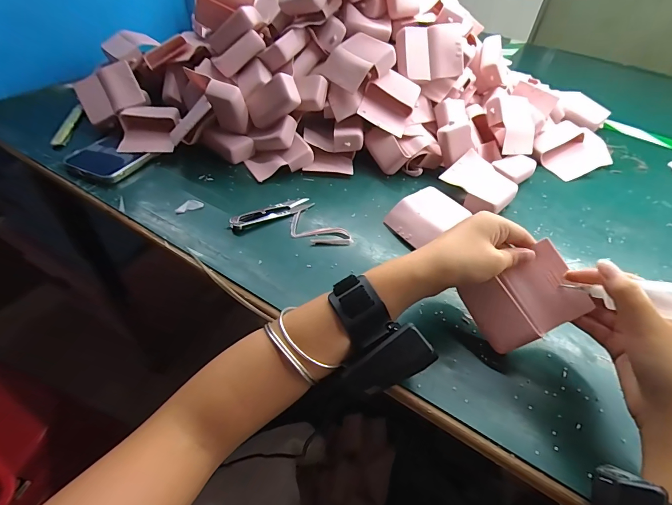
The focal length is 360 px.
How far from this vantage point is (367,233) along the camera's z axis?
1.377 feet

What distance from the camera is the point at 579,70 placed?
1.560 meters

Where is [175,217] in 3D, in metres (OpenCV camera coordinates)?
(-0.183, -0.040, 0.411)

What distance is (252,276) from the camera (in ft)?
1.186

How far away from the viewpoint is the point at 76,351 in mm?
1070

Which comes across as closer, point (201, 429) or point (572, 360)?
point (201, 429)

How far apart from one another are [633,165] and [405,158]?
1.290ft

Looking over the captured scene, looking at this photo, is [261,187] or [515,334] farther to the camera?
[261,187]

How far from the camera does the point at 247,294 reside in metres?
0.346

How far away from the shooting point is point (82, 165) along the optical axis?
44.0cm

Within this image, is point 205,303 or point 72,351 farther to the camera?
point 205,303

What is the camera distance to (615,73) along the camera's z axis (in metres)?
1.503

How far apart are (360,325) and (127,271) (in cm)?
94.9

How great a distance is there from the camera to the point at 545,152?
1.783 ft

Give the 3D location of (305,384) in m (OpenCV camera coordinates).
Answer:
(-0.024, 0.103, 0.279)

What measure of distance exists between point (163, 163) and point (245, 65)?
170 millimetres

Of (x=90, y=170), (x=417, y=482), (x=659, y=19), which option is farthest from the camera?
(x=659, y=19)

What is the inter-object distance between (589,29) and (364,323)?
1.830m

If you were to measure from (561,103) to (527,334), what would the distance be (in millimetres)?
547

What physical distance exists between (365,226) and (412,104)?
7.82 inches

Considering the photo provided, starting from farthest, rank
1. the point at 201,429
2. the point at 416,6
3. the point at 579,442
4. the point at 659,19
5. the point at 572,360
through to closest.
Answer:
1. the point at 659,19
2. the point at 416,6
3. the point at 572,360
4. the point at 579,442
5. the point at 201,429

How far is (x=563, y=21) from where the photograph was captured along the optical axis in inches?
58.82

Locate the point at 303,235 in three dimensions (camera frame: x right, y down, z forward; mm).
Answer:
(-36, -19, 408)
